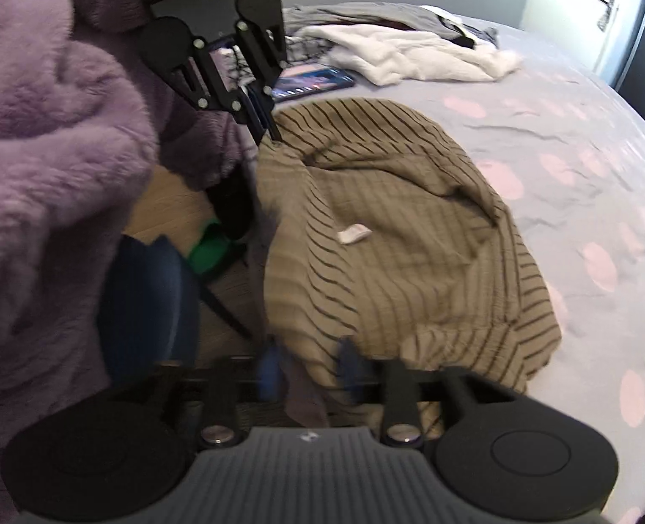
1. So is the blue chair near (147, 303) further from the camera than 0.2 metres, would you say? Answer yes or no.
Yes
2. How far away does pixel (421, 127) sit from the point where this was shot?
0.281 metres
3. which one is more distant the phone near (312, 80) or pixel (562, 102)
Pixel (562, 102)
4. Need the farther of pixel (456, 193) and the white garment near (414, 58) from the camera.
The white garment near (414, 58)
